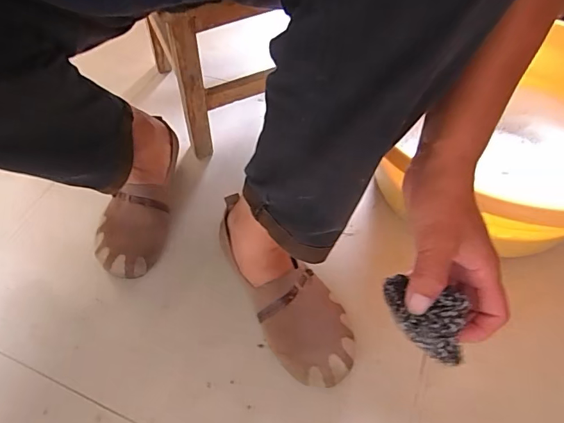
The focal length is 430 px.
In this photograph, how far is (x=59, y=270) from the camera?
0.589 metres

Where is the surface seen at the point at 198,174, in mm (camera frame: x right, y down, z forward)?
(-136, -61, 694)

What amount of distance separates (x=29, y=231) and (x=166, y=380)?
32.9cm

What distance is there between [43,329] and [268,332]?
0.950 feet

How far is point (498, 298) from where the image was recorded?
1.094 ft

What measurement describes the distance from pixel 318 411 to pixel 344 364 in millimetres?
60

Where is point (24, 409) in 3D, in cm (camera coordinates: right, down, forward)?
(-29.4, 22.6, 47.0)

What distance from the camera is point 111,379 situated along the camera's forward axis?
493mm

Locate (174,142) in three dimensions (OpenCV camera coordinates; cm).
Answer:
(-16.4, -10.5, 64.9)

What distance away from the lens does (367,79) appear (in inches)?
11.58

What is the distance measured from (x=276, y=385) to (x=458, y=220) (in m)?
0.286

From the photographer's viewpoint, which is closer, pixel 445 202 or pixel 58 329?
pixel 445 202

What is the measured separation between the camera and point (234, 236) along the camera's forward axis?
50.0 cm

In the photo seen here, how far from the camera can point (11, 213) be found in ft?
2.070

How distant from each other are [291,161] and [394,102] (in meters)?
0.098

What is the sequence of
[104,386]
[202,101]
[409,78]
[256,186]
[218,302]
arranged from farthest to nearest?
1. [202,101]
2. [218,302]
3. [104,386]
4. [256,186]
5. [409,78]

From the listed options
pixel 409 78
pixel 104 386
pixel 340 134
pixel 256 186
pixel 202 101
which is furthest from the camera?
pixel 202 101

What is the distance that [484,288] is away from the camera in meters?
0.340

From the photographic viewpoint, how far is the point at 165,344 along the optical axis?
1.714 ft

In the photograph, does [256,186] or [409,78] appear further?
[256,186]

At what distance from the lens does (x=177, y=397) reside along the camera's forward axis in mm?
478

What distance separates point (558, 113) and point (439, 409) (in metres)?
0.499

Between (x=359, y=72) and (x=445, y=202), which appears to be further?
(x=445, y=202)
